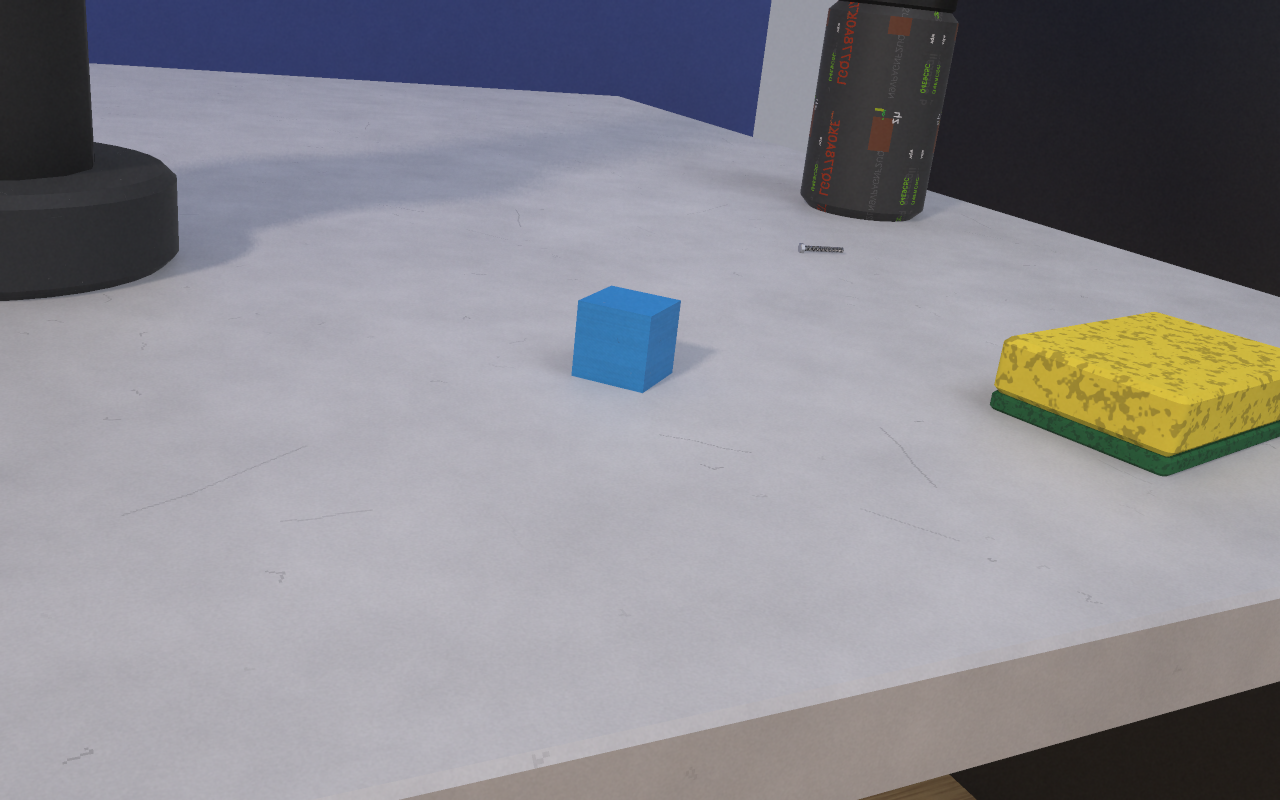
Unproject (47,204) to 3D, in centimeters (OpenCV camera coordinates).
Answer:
(-19.4, -6.4, 37.2)

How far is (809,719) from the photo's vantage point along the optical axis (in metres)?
0.213

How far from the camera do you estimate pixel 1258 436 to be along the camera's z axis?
37.0cm

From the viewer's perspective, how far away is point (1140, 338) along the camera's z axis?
38.8cm

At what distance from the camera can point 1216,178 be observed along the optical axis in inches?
38.21

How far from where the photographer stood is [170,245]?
1.407 ft

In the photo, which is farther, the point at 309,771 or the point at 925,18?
the point at 925,18

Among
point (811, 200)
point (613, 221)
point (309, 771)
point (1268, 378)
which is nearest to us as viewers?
point (309, 771)

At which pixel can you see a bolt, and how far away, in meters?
[819,248], 0.586 meters

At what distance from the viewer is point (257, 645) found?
0.207 metres

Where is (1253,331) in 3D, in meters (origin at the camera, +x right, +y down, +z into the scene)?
(0.284, -0.032, 0.526)

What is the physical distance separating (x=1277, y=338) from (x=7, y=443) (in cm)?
50.7

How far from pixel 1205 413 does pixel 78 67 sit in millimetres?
392

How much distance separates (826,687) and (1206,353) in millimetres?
235

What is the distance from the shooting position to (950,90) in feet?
4.088

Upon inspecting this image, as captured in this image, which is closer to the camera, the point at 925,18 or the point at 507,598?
the point at 507,598

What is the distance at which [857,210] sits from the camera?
2.262 feet

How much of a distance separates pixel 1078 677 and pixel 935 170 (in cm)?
110.1
